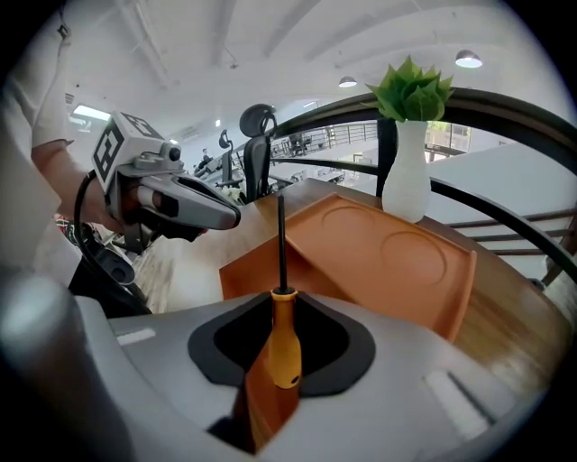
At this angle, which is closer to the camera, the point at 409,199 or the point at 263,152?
the point at 409,199

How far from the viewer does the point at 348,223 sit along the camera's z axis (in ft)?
0.645

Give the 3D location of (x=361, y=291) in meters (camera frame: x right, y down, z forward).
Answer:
(0.077, 0.064, 0.120)

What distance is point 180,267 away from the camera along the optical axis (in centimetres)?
32.0

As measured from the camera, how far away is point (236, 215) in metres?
0.136

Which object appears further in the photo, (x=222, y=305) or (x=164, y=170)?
(x=164, y=170)

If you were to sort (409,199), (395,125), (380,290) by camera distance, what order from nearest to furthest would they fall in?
(380,290), (409,199), (395,125)

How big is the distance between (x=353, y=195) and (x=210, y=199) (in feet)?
1.286

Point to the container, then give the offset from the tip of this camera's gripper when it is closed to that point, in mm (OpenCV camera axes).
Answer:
[388,254], offset (129, -22, 31)

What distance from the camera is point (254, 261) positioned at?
223mm

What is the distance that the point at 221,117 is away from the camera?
3.198 m

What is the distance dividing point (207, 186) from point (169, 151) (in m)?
0.071

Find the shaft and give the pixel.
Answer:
(280, 244)

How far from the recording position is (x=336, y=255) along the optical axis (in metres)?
0.161

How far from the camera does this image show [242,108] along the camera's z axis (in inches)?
126.44

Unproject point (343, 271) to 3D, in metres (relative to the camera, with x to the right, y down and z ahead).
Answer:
(0.067, 0.049, 0.143)

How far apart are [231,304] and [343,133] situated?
6602 mm

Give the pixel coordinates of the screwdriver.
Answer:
(286, 347)

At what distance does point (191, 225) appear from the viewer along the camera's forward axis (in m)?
0.125

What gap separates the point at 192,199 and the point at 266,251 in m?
0.141
